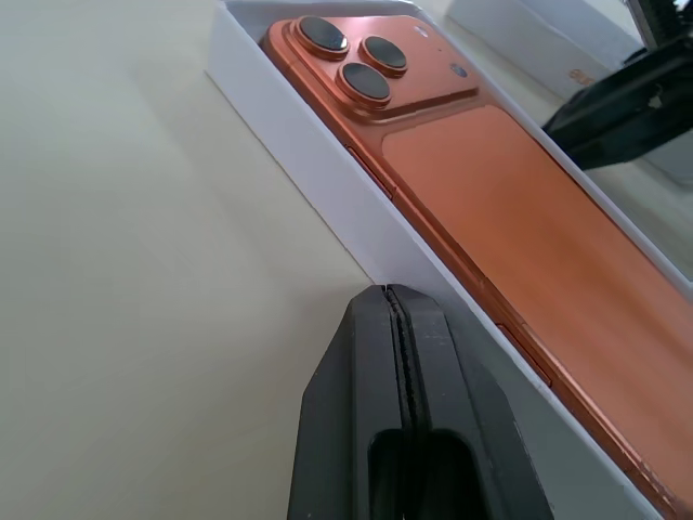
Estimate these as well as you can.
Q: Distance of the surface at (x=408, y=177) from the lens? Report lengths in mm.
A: 101 mm.
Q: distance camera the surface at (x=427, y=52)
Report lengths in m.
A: 0.139 m.
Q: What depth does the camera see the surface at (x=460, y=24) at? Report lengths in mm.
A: 238 mm.
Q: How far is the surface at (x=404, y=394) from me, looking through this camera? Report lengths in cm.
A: 6.0 cm.
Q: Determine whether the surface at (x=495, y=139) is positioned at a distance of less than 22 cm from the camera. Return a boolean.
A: True
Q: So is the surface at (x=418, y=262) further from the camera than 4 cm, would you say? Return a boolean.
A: True
